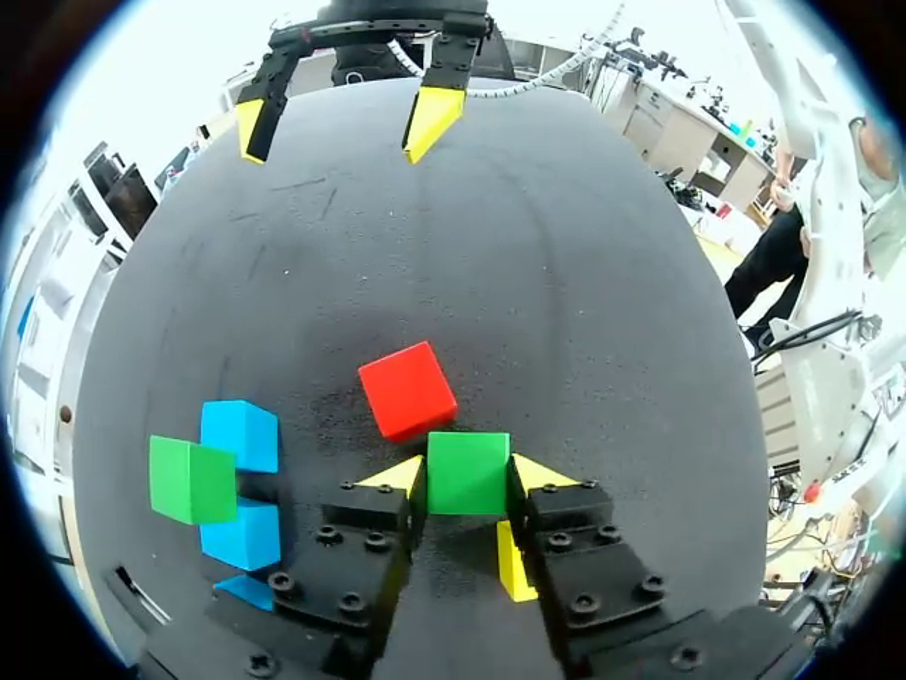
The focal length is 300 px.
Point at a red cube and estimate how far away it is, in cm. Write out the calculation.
Pixel: (406, 391)
Opposite edges: (371, 409), (444, 378)
Size in the image = sqrt((444 - 371)^2 + (409 - 378)^2) = 79 px
Physical size: about 3.1 cm
Distance = focal length * physical size / size in the image = 300 * 3.1 / 79 = 11.8 cm
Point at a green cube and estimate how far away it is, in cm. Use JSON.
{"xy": [467, 472], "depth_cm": 10.0}
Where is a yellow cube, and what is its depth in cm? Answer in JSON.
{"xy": [513, 560], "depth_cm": 8.6}
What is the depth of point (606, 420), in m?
0.141
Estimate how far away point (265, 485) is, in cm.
11.3
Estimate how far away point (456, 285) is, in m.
0.168
